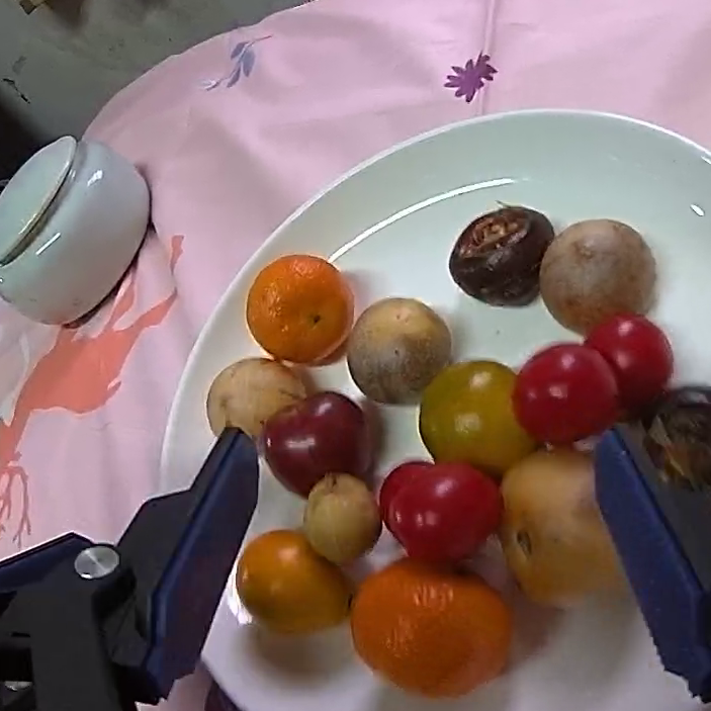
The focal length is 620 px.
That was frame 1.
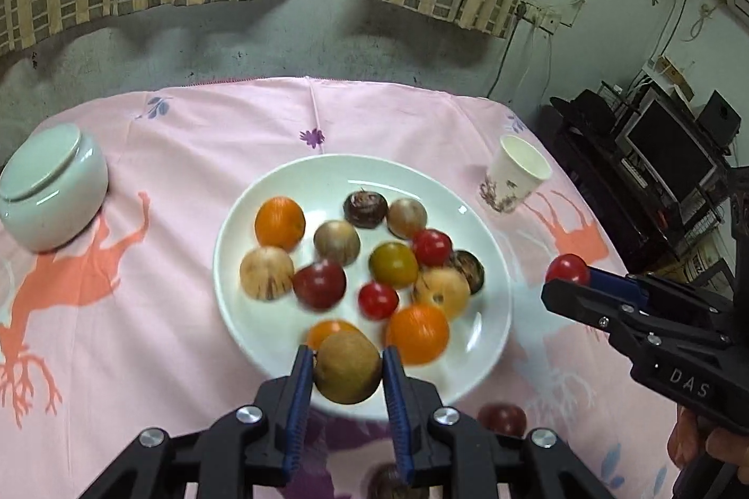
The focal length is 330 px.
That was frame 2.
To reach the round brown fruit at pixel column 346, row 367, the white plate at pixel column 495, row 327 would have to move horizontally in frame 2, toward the left.
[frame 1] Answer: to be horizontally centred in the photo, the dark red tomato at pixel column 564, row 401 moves left.
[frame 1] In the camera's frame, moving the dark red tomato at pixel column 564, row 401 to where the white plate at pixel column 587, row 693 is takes 0.4 inches right, 3.5 inches down and 0.5 inches back.
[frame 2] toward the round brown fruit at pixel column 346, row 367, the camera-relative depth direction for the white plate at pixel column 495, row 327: closer
